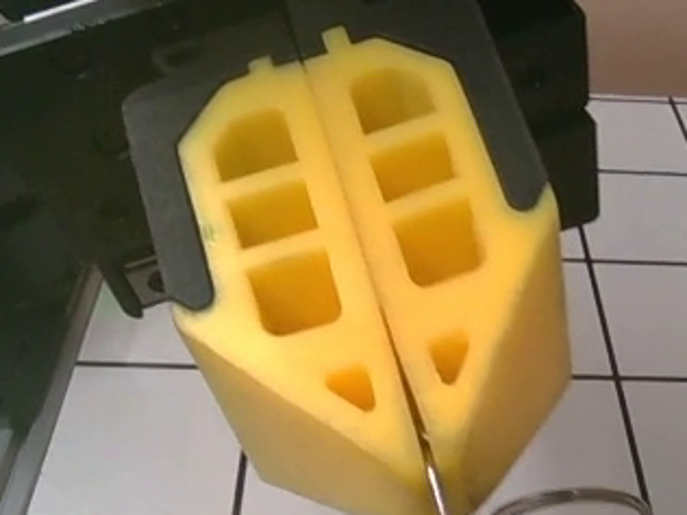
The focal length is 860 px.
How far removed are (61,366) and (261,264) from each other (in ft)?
1.30

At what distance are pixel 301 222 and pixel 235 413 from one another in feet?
0.09

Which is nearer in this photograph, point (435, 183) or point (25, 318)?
point (435, 183)

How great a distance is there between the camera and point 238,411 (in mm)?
110

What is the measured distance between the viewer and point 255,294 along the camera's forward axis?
4.24 inches

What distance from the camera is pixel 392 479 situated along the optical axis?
9.5 centimetres

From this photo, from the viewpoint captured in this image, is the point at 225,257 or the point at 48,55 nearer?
the point at 225,257

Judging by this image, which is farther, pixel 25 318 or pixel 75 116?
pixel 25 318

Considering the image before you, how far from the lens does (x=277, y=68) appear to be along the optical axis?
12.4 centimetres

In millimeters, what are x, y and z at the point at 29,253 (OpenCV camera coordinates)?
(-164, -1, 464)

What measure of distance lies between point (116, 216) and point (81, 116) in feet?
0.07

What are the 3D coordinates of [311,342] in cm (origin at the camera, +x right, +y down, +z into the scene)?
(-0.4, 1.0, 10.1)

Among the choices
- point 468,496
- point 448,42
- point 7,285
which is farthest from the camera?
point 7,285

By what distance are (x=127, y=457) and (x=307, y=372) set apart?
13.85 inches

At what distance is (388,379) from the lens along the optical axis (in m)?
0.10

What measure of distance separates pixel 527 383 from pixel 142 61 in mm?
80

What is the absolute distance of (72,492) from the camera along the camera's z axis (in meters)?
0.41

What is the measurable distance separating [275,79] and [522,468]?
33.9 centimetres

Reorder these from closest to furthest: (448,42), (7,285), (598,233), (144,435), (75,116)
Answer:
(448,42)
(75,116)
(144,435)
(7,285)
(598,233)

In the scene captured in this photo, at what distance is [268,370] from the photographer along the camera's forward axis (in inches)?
3.96

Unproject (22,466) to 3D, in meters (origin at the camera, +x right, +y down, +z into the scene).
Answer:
(-0.157, 0.103, 0.421)

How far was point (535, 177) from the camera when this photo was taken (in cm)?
10.7

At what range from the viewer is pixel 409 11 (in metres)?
0.12
